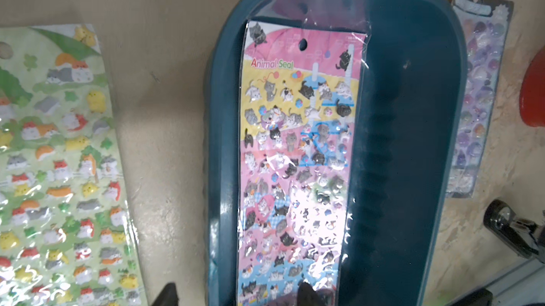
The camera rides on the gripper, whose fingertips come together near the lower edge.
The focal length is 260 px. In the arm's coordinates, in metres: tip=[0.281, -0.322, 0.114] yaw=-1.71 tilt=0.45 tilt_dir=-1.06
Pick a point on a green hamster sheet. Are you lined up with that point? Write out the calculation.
Green hamster sheet: pixel (0, 99)
Going straight down, the gripper lands at: (213, 241)
Gap right in the picture ≈ -0.098 m
Gap up in the picture ≈ 0.064 m
Picture right, in the arm's axes = (cos(yaw), sin(yaw)) = (cos(-1.71), sin(-1.71)) = (-0.139, -0.990)
Picture up, in the arm's axes = (-sin(yaw), cos(yaw)) = (0.990, -0.139)
Move = gap right · picture right + gap up · picture up = -0.098 · (-0.139, -0.990) + 0.064 · (0.990, -0.139) = (0.077, 0.088) m
Target = tip + move = (0.281, -0.322) + (0.077, 0.088) = (0.358, -0.234) m
Length of the move = √(0.077² + 0.088²) = 0.117 m
Lined up (within 0.02 m)? 0.117 ≥ 0.02, so no
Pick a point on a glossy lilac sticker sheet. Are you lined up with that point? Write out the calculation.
Glossy lilac sticker sheet: pixel (301, 67)
Going straight down, the gripper lands at: (213, 241)
Gap right in the picture ≈ 0.083 m
Gap up in the picture ≈ 0.084 m
Picture right, in the arm's axes = (cos(yaw), sin(yaw)) = (cos(-1.71), sin(-1.71)) = (-0.139, -0.990)
Picture up, in the arm's axes = (-sin(yaw), cos(yaw)) = (0.990, -0.139)
Move = gap right · picture right + gap up · picture up = 0.083 · (-0.139, -0.990) + 0.084 · (0.990, -0.139) = (0.072, -0.094) m
Target = tip + move = (0.281, -0.322) + (0.072, -0.094) = (0.353, -0.416) m
Length of the move = √(0.072² + (-0.094)²) = 0.118 m
Lined up (within 0.02 m)? 0.118 ≥ 0.02, so no
